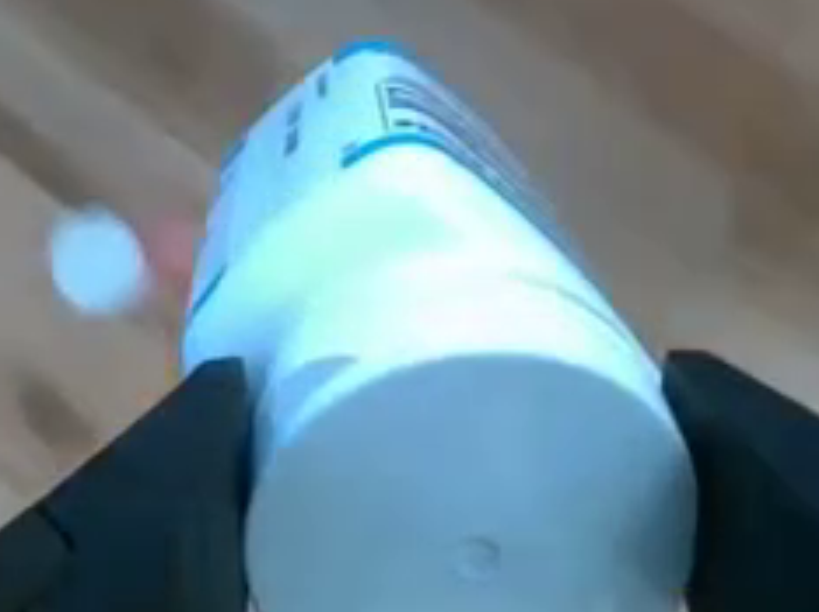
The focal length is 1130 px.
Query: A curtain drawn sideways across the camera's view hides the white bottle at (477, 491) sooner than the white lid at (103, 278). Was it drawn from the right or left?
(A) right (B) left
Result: (A) right
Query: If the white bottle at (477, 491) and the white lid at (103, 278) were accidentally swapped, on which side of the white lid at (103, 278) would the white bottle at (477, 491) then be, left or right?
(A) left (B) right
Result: (A) left
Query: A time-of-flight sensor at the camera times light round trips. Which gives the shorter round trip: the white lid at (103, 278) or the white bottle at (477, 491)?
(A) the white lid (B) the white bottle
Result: (B) the white bottle
